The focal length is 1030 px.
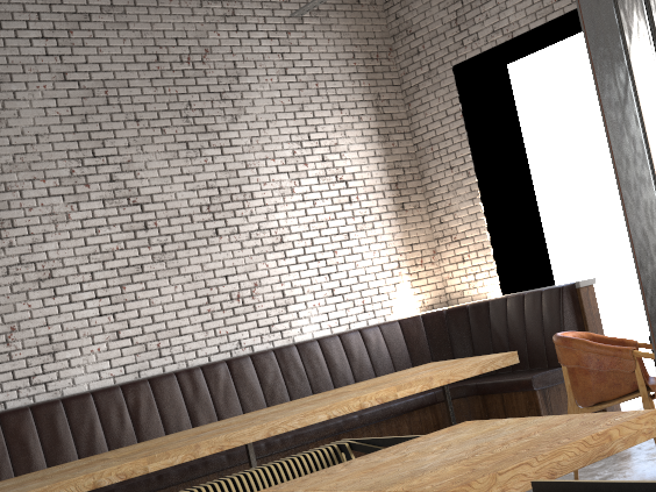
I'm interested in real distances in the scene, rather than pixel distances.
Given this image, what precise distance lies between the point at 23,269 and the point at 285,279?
2.25m

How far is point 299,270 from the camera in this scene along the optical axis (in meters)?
9.22

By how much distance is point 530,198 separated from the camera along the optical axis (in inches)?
392

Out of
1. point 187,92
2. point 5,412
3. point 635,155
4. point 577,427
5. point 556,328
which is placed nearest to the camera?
point 635,155

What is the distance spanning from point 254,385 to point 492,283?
264 centimetres

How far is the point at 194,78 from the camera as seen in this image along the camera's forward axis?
8.98 meters

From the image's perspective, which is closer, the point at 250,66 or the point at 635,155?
the point at 635,155

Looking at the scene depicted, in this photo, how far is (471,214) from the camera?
31.8ft

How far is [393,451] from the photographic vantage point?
3862mm

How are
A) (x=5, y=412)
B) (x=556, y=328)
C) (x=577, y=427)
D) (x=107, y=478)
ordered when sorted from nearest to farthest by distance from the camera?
1. (x=577, y=427)
2. (x=107, y=478)
3. (x=5, y=412)
4. (x=556, y=328)

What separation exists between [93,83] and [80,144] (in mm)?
532

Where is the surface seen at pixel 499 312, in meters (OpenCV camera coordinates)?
(1.49, 0.58, 8.90)

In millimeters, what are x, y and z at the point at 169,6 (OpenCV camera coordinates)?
(-1336, -2033, 8965)

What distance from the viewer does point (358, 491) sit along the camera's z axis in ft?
10.5

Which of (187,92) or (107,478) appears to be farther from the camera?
(187,92)

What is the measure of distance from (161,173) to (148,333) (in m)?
1.32

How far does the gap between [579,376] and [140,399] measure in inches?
131

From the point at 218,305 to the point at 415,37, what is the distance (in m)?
3.34

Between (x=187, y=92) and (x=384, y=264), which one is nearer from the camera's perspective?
(x=187, y=92)

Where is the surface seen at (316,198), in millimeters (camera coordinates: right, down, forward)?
(-96, -434, 9467)

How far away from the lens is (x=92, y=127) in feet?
27.5

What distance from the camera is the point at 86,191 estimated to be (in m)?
8.25

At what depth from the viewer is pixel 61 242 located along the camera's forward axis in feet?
26.5
